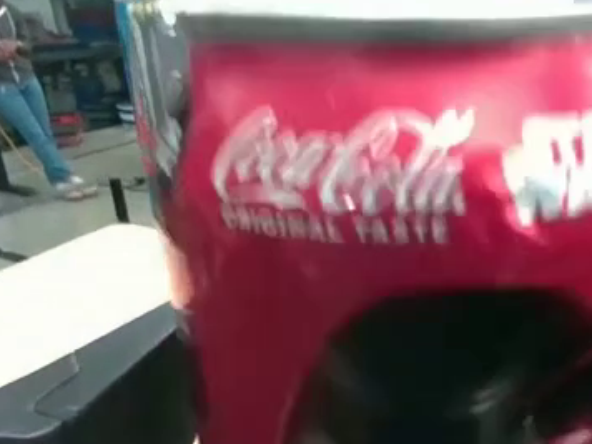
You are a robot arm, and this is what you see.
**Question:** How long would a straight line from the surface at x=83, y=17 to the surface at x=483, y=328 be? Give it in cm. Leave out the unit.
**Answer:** 548.1

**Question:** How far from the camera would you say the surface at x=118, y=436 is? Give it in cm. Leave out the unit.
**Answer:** 7.3

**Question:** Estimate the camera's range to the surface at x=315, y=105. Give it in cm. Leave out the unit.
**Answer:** 5.6

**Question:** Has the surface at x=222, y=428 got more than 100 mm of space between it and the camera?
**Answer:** No.

